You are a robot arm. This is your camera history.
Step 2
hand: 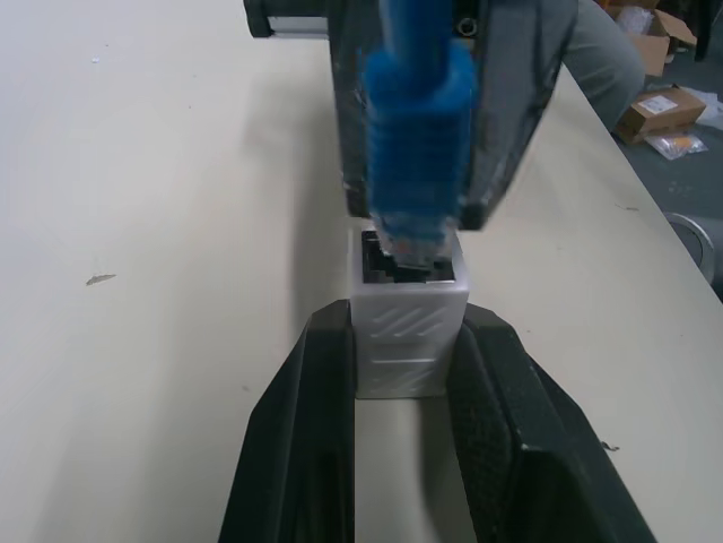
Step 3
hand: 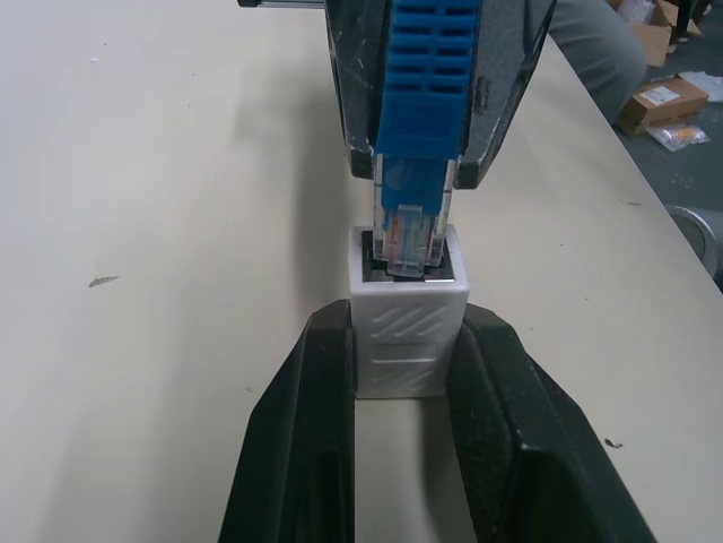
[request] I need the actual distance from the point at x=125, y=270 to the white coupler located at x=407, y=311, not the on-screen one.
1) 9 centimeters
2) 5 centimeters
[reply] 1
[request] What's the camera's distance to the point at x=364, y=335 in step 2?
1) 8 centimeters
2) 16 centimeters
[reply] 1
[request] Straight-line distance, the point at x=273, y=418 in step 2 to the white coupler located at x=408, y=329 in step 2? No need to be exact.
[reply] 3 centimeters
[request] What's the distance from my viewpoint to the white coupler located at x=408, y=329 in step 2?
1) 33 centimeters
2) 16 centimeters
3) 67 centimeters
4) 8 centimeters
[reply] 4
